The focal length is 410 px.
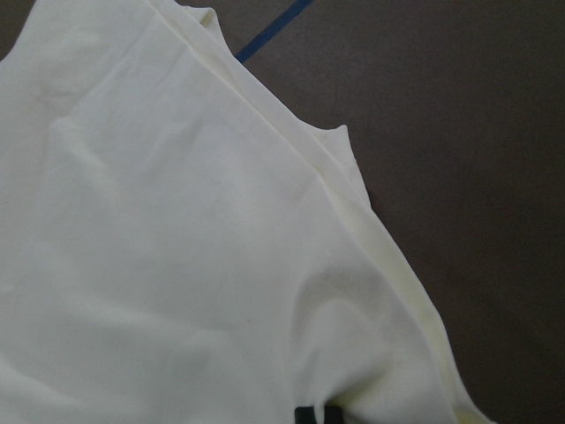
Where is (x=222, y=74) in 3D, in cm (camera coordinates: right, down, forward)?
(-4.3, -9.7, 29.2)

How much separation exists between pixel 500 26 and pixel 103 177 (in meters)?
0.28

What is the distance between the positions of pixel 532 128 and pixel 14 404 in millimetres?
355

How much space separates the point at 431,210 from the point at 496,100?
0.240ft

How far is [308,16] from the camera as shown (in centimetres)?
28.6

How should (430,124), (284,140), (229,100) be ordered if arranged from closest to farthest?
(430,124) → (284,140) → (229,100)

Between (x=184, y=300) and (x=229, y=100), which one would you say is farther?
(x=229, y=100)

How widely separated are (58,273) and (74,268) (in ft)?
0.04

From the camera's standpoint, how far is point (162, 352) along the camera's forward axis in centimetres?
24.6

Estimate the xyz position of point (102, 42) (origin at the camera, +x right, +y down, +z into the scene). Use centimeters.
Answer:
(-15.4, -14.3, 34.7)

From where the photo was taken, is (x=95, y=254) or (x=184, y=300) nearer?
(x=184, y=300)

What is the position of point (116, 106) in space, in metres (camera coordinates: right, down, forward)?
(-0.131, -0.082, 0.320)

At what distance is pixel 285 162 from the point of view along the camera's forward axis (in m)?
0.25

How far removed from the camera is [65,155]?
1.056 feet

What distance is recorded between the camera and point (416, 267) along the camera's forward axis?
21.7cm

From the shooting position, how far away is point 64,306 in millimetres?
278

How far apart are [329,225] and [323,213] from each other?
0.01 m

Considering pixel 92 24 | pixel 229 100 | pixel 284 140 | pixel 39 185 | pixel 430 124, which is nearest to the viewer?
pixel 430 124

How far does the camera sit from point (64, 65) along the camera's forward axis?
35.5cm

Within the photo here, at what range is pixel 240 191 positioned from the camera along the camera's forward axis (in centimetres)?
26.0

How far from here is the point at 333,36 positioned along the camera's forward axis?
0.28m

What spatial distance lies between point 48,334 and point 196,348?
114 mm

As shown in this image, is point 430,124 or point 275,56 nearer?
point 430,124
